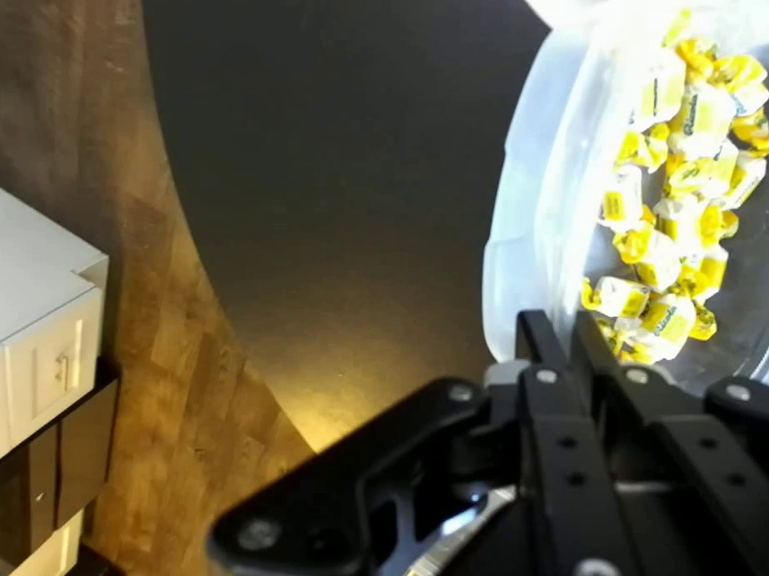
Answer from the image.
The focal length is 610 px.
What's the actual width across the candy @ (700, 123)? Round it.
2 cm.
